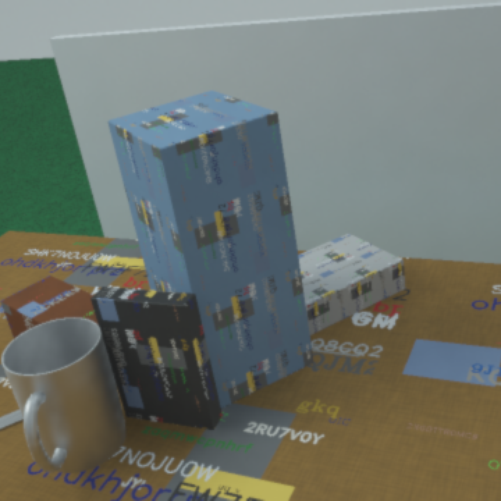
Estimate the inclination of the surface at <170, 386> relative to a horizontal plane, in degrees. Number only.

90

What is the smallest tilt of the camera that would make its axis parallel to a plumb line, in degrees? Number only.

63

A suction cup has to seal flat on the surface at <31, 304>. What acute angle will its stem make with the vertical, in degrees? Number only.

0

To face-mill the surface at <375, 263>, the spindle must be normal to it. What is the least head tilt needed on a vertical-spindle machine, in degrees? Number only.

1

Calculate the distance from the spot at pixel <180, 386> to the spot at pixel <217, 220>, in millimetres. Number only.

142

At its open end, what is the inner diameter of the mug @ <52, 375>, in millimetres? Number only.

76

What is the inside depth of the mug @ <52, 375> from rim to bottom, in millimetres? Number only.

99

